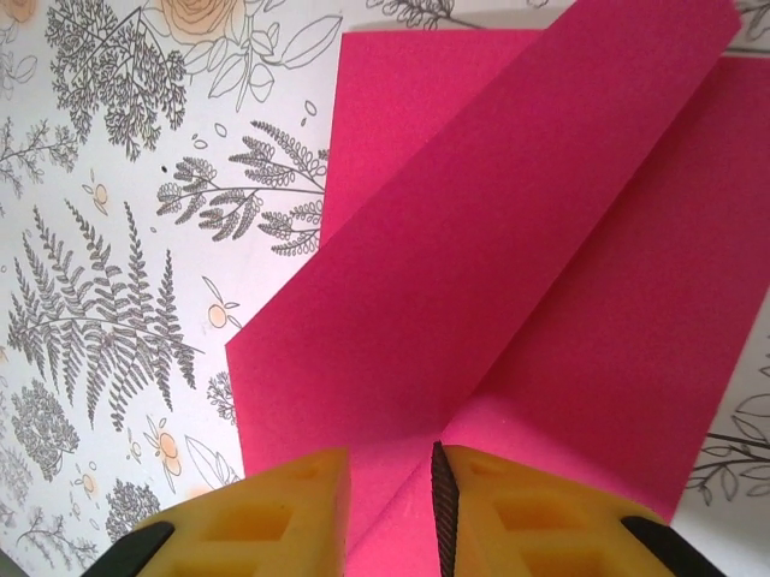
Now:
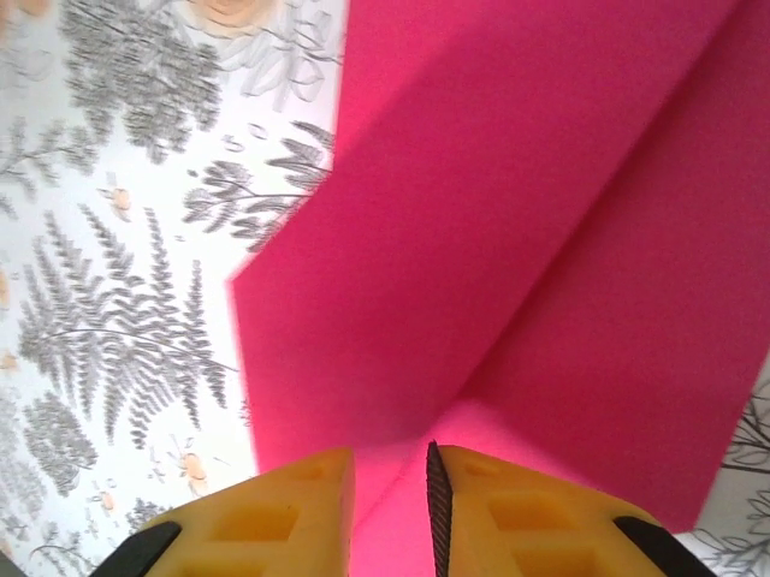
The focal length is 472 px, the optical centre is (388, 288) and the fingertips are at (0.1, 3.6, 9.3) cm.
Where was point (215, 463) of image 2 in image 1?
[187, 441]
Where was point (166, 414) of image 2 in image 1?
[142, 396]
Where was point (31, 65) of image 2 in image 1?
[17, 68]
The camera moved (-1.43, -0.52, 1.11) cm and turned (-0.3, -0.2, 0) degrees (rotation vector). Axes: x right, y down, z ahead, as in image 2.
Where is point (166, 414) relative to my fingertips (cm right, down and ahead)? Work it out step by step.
Same point in image 1: (142, 396)
Lens distortion: small
Corrected for the turn = (142, 396) rotated by (0.3, 0.2, 0) degrees = (144, 393)
Shift in x = 144 − 166 = -22 px
Pixels from centre = 144 − 388 = -244 px
Depth = (focal length × move right − pixels from centre × move ahead) / shift = (472 × (-1.43) − (-244) × 1.11) / (-22) = (-674.96 − (-270.84)) / (-22) = -404.12 / (-22) = 18.4 cm
Right of the camera ≈ -8.8 cm
Down from the camera ≈ 5.0 cm
From the fingertips = (right, down, depth) − fingertips = (-8.8, 5.0, 18.4) − (0.1, 3.6, 9.3) = (-8.9, 1.4, 9.1) cm
Would closing now pinch that exact spot? no
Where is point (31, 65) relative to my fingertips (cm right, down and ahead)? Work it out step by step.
Same point in image 1: (17, 68)
Lens distortion: too large to triangulate
Depth by eye ≈ 18.1 cm
Right of the camera ≈ -13.9 cm
Down from the camera ≈ -8.7 cm
From the fingertips = (right, down, depth) − fingertips = (-13.9, -8.7, 18.1) − (0.1, 3.6, 9.3) = (-14.0, -12.3, 8.8) cm
Would closing now pinch that exact spot? no
